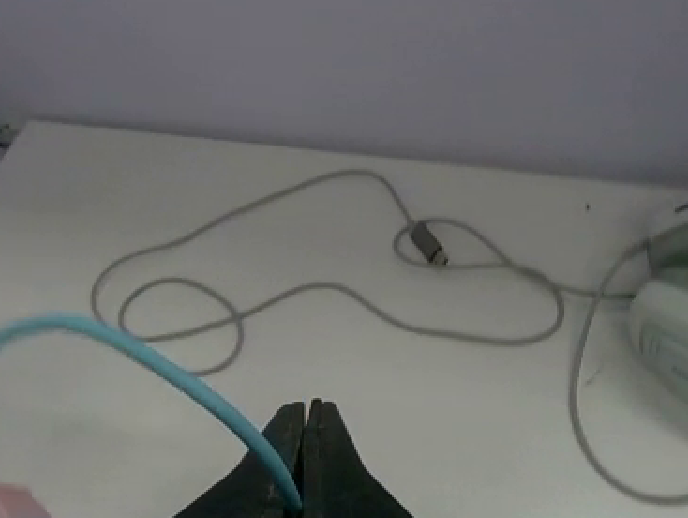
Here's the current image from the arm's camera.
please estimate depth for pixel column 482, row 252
Around 620 mm
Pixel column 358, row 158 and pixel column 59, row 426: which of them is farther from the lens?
Pixel column 358, row 158
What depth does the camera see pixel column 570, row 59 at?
Around 565 mm
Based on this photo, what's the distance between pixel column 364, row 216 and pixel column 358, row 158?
Around 73 mm
